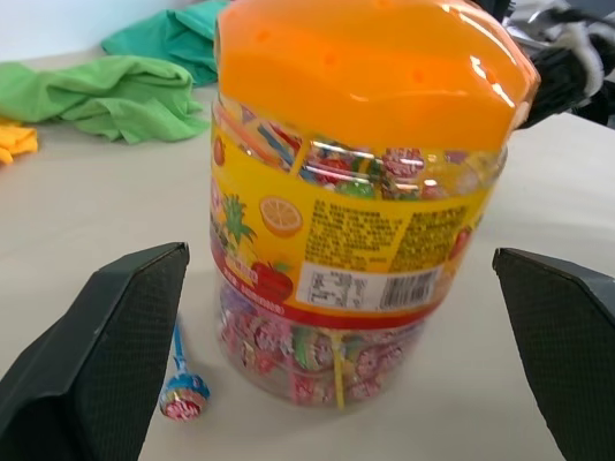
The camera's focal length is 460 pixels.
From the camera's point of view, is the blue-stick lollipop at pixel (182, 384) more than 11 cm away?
Yes.
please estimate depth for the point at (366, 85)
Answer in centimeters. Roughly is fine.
14 cm or so.
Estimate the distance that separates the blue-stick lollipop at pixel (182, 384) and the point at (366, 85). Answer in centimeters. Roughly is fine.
The distance is about 19 cm.
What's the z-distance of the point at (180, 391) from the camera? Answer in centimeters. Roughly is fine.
Estimated at 24 cm.
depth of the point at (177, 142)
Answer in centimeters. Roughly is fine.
Close to 49 cm.
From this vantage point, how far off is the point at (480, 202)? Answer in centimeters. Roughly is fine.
The depth is 18 cm.
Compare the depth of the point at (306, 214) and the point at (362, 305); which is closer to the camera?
the point at (306, 214)
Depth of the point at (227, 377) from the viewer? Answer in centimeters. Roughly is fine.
Maybe 27 cm.
